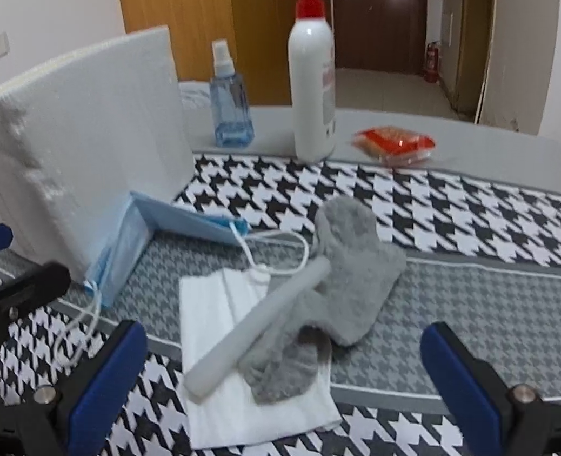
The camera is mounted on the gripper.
Not the pixel distance, the real one: how far is the spot at <392, 430> from the spot at <492, 33> in centimeters?
206.2 centimeters or so.

quick q: the spot at <403, 373> farther from cam than the spot at <88, 372>?
Yes

The spot at <75, 246> vs the spot at <492, 33>: is the first one nearer the camera?
Yes

Estimate the distance from the camera to the spot at <392, 430>. I need it in centimeters.
Roughly 13.8 centimeters from the viewpoint.

What is the distance between the camera and the spot at <379, 79> in centimeters?
It's roughly 310.1 centimeters from the lens.

Give the depth of the spot at <381, 311> relative to the camera. I need it in centimeters.
The spot at <381, 311> sits about 19.6 centimeters away.

What distance separates the spot at <403, 373> from the spot at <75, 246> in centimeters?
It comes to 22.6 centimeters.

